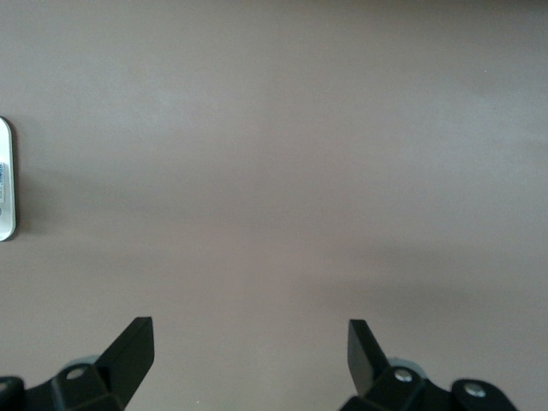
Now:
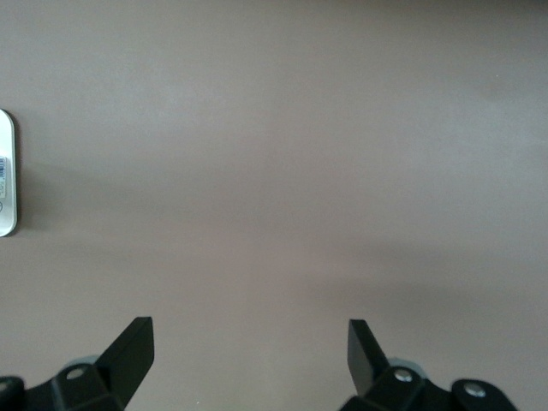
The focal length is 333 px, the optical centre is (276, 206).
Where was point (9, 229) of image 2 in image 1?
[8, 234]
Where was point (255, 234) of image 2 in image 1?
[250, 233]
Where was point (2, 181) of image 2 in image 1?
[1, 186]
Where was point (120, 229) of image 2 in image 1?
[117, 231]
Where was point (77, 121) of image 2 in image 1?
[73, 125]
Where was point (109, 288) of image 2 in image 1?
[107, 290]
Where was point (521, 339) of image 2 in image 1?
[518, 332]
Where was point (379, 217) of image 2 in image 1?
[373, 214]
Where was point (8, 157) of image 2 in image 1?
[6, 162]
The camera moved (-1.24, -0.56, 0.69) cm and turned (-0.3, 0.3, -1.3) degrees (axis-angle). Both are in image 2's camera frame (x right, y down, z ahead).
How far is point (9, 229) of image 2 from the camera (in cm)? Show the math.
Match in image 1: (8, 234)
Lens distortion: small
Corrected for the turn = (8, 234) rotated by (0.3, -0.3, 1.3) degrees = (5, 226)
Shift in x = 5 − 9 = -4 px, too small to triangulate
Depth ≈ 56.6 cm
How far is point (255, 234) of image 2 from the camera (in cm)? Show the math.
Match in image 1: (250, 233)
Lens distortion: small
Corrected for the turn = (250, 233) rotated by (0.3, -0.3, 1.3) degrees = (248, 231)
Shift in x = 248 − 255 = -7 px, too small to triangulate
Depth ≈ 57.8 cm
